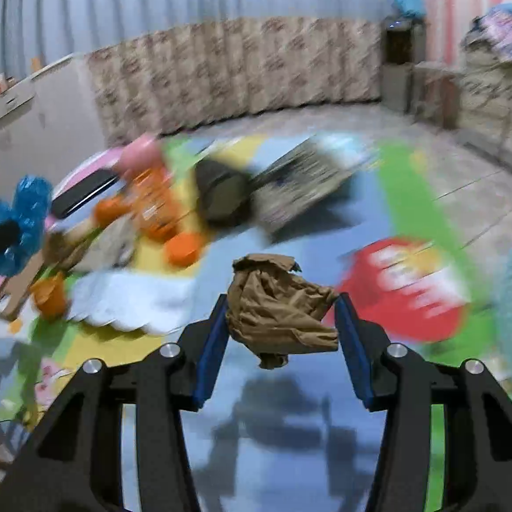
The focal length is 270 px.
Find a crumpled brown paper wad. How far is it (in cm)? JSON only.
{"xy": [277, 309], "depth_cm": 9.9}
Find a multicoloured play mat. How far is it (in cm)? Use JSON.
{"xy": [281, 424], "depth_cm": 13.2}
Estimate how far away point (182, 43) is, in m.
1.736
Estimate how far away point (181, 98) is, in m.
2.027
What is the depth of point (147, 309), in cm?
19.8
